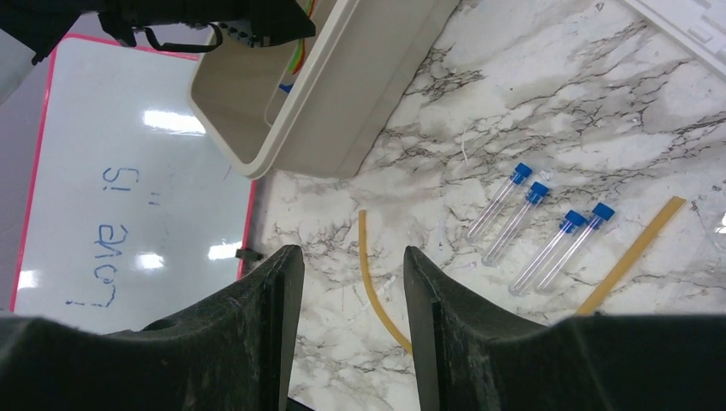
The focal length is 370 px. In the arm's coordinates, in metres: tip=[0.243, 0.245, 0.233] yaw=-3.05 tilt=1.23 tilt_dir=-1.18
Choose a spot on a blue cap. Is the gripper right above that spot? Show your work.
Blue cap: pixel (522, 171)
Where the gripper would land: (527, 278)
Error right in the image ≈ 0.010 m
Error up in the image ≈ 0.088 m
Image right, in the arm's axes = (cos(yaw), sin(yaw)) = (cos(-3.05), sin(-3.05)) = (-0.996, -0.091)
Image up, in the arm's axes = (-sin(yaw), cos(yaw)) = (0.091, -0.996)
Move = error right × image right + error up × image up = 0.010 × (-0.996, -0.091) + 0.088 × (0.091, -0.996) = (-0.002, -0.089) m
Goal = tip + move = (0.243, 0.245) + (-0.002, -0.089) = (0.241, 0.156) m
Distance to move = √((-0.002)² + (-0.089)²) = 0.089 m
Lined up (within 0.02 m)? 0.089 ≥ 0.02, so no
